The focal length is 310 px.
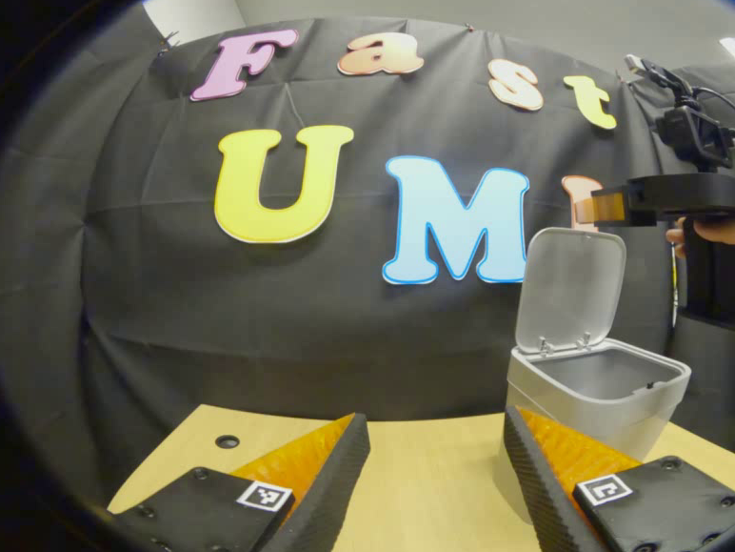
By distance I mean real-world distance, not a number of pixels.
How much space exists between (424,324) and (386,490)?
17.32 inches

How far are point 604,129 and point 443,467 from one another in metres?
1.36

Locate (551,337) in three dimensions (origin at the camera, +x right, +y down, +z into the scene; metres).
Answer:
(0.289, 0.112, 0.410)

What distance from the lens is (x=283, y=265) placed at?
0.70 metres

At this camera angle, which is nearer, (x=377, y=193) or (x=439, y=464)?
(x=439, y=464)

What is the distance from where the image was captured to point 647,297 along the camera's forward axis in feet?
2.43

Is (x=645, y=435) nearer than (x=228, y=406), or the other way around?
(x=645, y=435)

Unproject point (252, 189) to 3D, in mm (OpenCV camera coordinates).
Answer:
(-295, -242, 700)

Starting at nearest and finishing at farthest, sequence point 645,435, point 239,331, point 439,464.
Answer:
point 645,435 → point 439,464 → point 239,331

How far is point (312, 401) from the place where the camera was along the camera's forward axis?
2.307 ft

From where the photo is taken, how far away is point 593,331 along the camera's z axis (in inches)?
16.18

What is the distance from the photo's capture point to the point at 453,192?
0.71 m

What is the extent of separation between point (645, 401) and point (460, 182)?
689 mm

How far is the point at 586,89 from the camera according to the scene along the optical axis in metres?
0.77

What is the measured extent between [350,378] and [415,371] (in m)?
0.16

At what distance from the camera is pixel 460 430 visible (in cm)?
62.1

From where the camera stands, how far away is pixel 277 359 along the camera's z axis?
700 millimetres

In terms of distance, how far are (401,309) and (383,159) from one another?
1.389ft

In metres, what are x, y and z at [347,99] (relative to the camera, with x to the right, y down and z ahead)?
(-0.083, -0.552, 0.718)

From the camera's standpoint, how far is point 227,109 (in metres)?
0.72

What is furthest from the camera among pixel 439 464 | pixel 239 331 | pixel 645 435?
pixel 239 331

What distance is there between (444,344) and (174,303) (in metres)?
0.72

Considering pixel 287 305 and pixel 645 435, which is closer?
pixel 645 435
